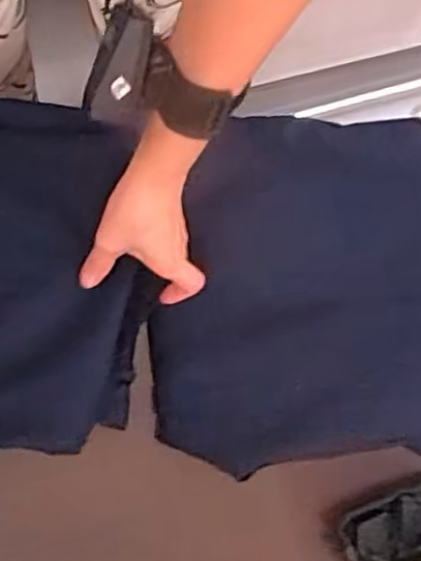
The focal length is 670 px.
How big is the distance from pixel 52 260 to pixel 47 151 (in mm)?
87

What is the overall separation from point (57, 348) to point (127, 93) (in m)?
0.21

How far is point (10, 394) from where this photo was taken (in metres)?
0.49

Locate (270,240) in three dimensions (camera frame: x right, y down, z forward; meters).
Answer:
(0.047, -0.035, 0.570)

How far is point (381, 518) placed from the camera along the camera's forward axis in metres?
0.55

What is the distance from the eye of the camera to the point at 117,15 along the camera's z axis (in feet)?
1.25

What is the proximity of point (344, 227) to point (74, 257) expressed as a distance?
22.1cm

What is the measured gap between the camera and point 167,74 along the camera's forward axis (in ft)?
1.30

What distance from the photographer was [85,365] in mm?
506

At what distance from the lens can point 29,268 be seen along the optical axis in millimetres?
514

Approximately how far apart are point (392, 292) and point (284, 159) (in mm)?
136

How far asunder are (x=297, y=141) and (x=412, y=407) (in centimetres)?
22.7

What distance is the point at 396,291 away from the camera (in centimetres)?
56.3

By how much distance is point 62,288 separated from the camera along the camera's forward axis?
0.51m

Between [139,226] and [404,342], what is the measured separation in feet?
0.79

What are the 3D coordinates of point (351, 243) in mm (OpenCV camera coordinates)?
(111, -32, 566)

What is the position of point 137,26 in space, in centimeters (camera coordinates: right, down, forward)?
(-4.4, -14.9, 38.2)

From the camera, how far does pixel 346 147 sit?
1.820ft
